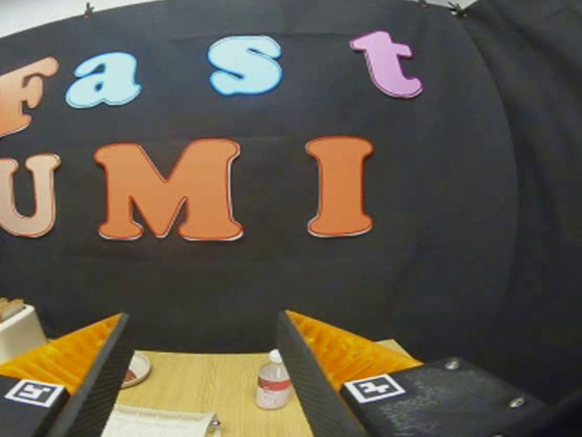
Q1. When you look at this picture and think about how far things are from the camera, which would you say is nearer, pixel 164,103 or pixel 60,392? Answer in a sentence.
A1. Out of pixel 164,103 and pixel 60,392, closest to the camera is pixel 60,392.

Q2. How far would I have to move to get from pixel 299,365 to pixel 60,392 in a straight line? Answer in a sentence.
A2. The direct distance between pixel 299,365 and pixel 60,392 works out to 8.6 centimeters.

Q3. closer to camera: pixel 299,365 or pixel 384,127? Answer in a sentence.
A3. Between pixel 299,365 and pixel 384,127, the one that comes first in depth is pixel 299,365.

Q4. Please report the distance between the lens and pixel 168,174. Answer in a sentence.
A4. Measured from the camera, pixel 168,174 is 68.2 centimeters away.

